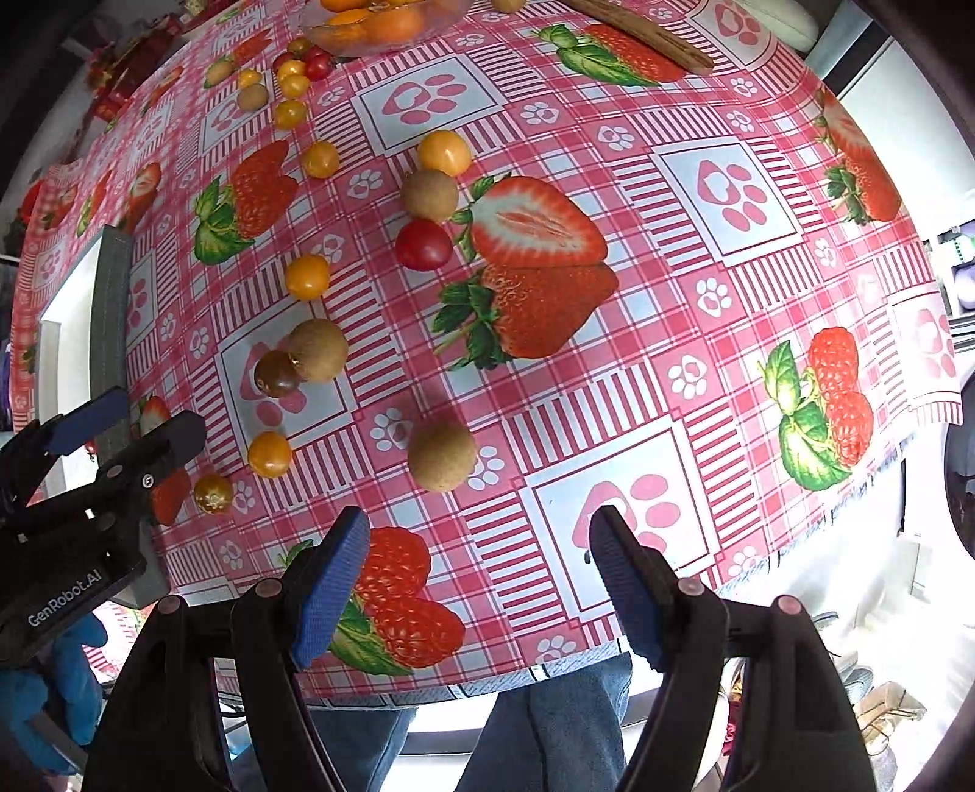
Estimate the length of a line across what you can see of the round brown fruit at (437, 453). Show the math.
True span ≈ 2.7 cm
Endpoints: (410, 472), (471, 432)
Span in the image = √((471 − 410)² + (472 − 432)²) = 73 px
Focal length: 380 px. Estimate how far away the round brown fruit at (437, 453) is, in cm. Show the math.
Distance from the camera = focal length × true span ÷ span in the image = 380 × 2.7 ÷ 73 = 14.1 cm
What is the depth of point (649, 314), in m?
0.144
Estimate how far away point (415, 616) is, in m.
0.158
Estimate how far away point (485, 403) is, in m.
0.154
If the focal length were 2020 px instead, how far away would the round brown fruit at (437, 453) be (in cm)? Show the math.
Distance from the camera = focal length × true span ÷ span in the image = 2020 × 2.7 ÷ 73 = 74.7 cm
